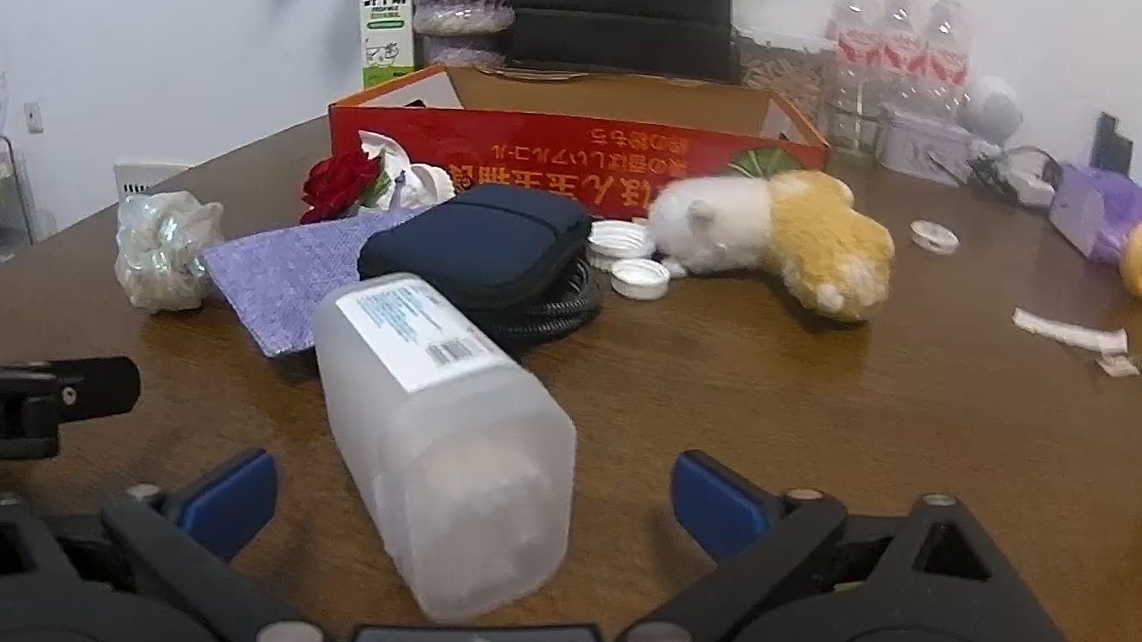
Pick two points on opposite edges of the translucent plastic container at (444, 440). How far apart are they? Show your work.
Actual size: about 10.1 cm
Edges: (381, 279), (529, 593)
Apparent size = sqrt((529 - 381)^2 + (593 - 279)^2) = 347 px
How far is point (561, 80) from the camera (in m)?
0.58
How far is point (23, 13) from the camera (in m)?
1.20
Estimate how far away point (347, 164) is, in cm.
37.3
